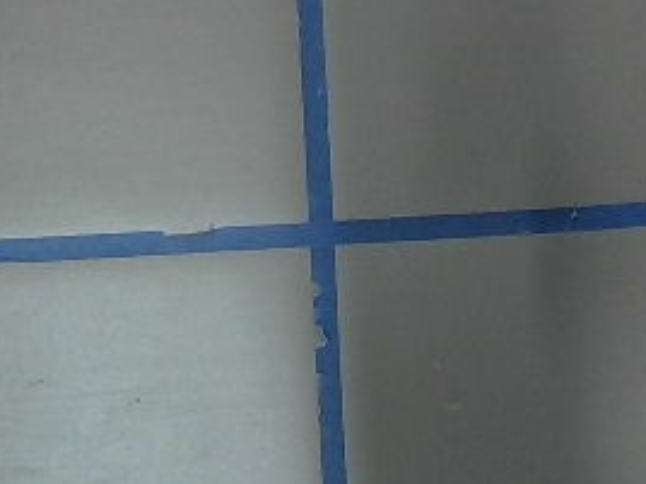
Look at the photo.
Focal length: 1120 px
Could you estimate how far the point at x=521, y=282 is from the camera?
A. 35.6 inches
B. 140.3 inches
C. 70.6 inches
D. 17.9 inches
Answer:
D.
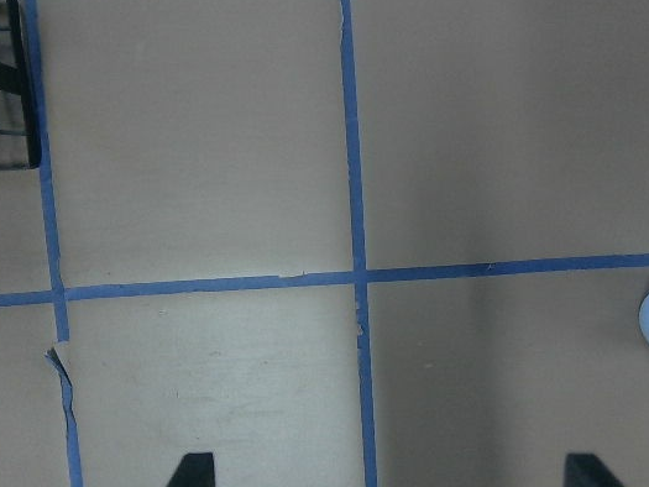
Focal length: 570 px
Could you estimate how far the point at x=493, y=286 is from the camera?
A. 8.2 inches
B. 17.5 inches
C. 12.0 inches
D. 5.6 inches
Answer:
B.
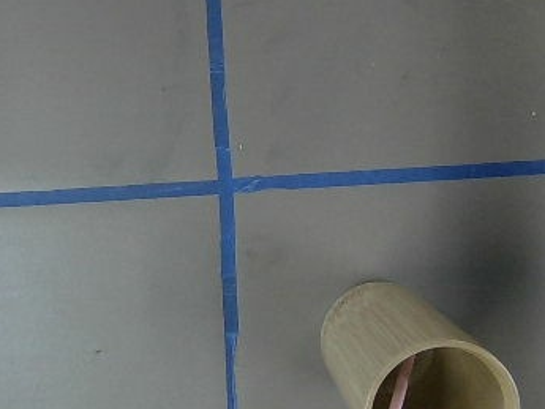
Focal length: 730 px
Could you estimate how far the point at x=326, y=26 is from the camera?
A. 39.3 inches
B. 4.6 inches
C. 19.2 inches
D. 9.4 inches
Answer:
C.
